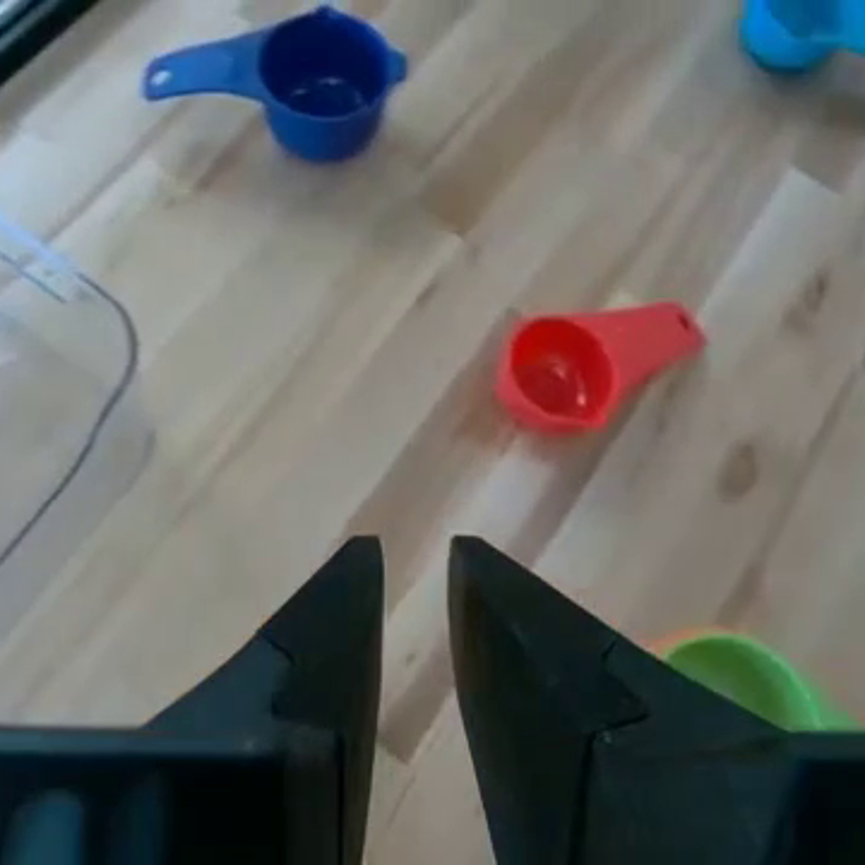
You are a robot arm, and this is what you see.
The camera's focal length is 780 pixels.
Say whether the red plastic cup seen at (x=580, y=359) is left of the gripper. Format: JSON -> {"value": false}
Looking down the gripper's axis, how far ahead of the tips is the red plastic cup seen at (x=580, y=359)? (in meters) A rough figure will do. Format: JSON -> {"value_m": 0.31}
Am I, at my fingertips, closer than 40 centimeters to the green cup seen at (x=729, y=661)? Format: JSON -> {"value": true}
